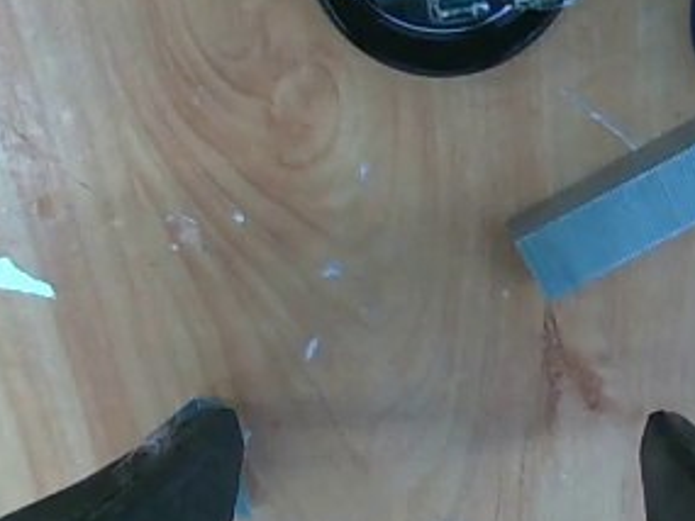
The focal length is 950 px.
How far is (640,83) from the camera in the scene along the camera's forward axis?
0.14 m

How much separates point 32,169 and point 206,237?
0.99 inches

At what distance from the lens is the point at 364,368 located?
0.513 ft

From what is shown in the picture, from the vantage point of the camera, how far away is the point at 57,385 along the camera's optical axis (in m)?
0.15

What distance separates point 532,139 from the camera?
14.1 cm

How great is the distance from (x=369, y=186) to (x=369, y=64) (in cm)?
1.8

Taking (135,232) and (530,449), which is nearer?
(135,232)

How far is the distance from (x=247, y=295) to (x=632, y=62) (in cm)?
6.8

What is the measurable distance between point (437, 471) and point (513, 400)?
19 mm

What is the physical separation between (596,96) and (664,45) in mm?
12

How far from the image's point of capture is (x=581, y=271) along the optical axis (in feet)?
0.47

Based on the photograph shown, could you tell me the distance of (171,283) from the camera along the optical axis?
148 millimetres

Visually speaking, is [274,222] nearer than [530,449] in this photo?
Yes

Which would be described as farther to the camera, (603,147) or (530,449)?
(530,449)

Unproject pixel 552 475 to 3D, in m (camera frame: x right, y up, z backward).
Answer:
(0.037, -0.039, -0.168)

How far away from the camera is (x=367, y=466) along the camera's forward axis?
16.5 cm

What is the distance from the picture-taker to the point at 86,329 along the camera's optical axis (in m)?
0.15

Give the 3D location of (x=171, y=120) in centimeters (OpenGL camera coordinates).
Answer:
(-2.4, 1.9, -13.8)

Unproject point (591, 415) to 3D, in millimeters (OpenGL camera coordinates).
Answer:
(43, -27, -163)

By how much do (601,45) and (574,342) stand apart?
50 mm

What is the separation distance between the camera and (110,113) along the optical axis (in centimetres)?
13.7
